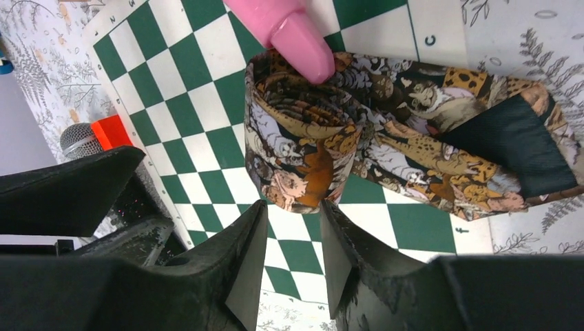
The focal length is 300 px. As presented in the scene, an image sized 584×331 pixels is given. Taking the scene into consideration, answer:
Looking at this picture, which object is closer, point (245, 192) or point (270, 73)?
point (270, 73)

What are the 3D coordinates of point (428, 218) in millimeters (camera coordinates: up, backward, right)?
(-32, -188, 84)

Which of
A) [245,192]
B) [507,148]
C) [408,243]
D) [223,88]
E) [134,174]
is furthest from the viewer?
[134,174]

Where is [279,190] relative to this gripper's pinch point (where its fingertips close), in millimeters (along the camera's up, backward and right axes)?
(6, -20, -8)

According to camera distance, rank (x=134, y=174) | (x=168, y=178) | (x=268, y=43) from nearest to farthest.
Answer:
(x=268, y=43) < (x=168, y=178) < (x=134, y=174)

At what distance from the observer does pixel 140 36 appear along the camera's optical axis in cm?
25.5

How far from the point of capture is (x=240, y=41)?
0.203 meters

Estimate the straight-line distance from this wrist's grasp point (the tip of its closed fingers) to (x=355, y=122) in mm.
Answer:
60

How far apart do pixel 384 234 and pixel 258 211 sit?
0.398 feet

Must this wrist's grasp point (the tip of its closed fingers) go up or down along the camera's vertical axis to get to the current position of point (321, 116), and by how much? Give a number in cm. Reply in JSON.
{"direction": "up", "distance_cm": 4.5}

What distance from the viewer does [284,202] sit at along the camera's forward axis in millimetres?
174

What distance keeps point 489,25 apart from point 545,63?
0.093 ft

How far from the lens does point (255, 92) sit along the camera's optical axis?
0.146 metres

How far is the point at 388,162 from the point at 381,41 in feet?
0.216

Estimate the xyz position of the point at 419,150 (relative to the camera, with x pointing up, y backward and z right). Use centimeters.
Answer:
(0.9, -15.4, 6.4)

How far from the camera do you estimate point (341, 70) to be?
171 mm

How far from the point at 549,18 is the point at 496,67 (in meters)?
0.024

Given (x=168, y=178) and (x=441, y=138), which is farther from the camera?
(x=168, y=178)

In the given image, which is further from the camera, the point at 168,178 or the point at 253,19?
the point at 168,178

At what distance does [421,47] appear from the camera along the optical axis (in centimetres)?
14.8

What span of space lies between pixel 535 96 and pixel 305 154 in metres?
0.103

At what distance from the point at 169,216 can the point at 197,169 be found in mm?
118

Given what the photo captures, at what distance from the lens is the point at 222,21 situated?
204mm

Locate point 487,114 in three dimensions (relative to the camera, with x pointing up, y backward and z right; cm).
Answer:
(2.5, -13.8, 9.0)

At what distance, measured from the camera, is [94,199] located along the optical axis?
7.05 inches

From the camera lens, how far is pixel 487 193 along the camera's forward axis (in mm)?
147

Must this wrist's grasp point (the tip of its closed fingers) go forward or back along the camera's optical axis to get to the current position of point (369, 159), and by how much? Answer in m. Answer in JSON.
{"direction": "forward", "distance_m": 0.031}
